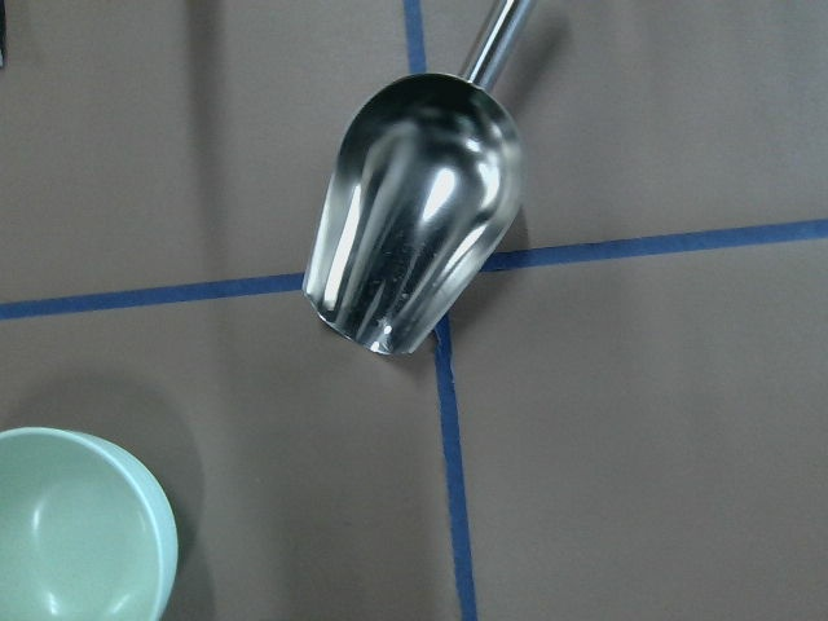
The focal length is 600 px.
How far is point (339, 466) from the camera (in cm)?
33.9
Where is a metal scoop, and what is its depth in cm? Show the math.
Position in the image: (423, 190)
Opposite edges: (343, 142), (519, 196)
Apparent span = sqrt((519 - 343)**2 + (196 - 142)**2) = 184 px
Physical span ~ 9.5 cm
Distance = focal length * physical span / apparent span = 600 * 9.5 / 184 = 31.0 cm
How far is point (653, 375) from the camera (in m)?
0.32
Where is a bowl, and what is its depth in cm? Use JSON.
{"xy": [87, 524], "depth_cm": 34.9}
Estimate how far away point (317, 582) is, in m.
0.34
